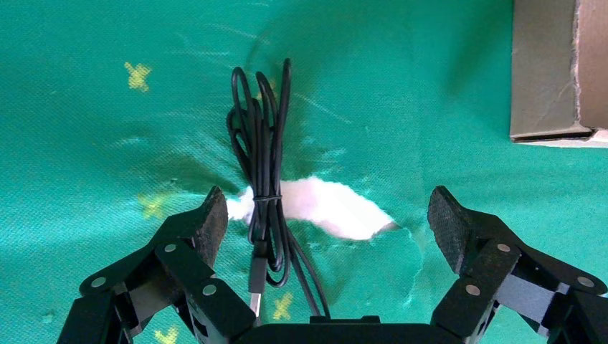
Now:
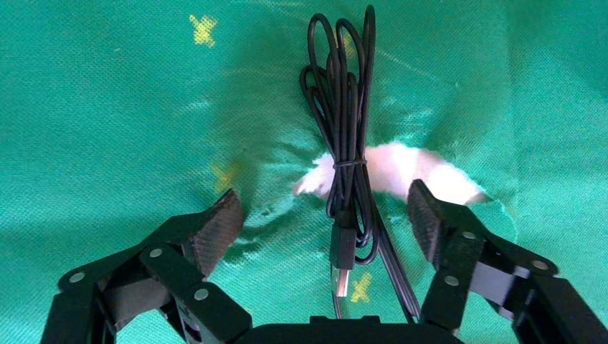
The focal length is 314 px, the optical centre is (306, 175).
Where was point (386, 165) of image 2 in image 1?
[306, 197]
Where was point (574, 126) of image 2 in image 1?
[474, 163]
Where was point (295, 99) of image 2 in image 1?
[220, 138]
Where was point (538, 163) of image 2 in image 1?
hidden
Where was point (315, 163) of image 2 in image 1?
[238, 195]
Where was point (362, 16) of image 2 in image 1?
[282, 67]
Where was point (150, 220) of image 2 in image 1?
[80, 247]
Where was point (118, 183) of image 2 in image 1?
[50, 213]
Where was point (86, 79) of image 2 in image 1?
[22, 117]
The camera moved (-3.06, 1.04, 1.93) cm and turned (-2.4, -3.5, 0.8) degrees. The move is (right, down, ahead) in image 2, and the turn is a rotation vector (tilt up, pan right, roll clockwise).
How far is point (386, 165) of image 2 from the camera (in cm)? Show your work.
In image 1: (306, 197)
Lens distortion: small
With the camera's turn undone = (306, 197) rotated by (2.4, 3.5, -0.8) degrees = (325, 184)
Shift in x = 325 - 386 = -61 px
Pixels from centre = 325 - 306 = 19 px
Depth = (focal length · move right - pixels from centre · move ahead) / shift = (314 · (-3.06) - 19 · 1.93) / (-61) = (-960.84 - 36.67) / (-61) = -997.51 / (-61) = 16.4 cm
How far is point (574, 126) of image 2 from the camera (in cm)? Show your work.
In image 1: (474, 163)
Lens distortion: small
With the camera's turn undone = (474, 163) rotated by (2.4, 3.5, -0.8) degrees = (500, 147)
Shift in x = 500 - 574 = -74 px
Pixels from centre = 500 - 306 = 194 px
Depth = (focal length · move right - pixels from centre · move ahead) / shift = (314 · (-3.06) - 194 · 1.93) / (-74) = (-960.84 - 374.42) / (-74) = -1335.26 / (-74) = 18.0 cm
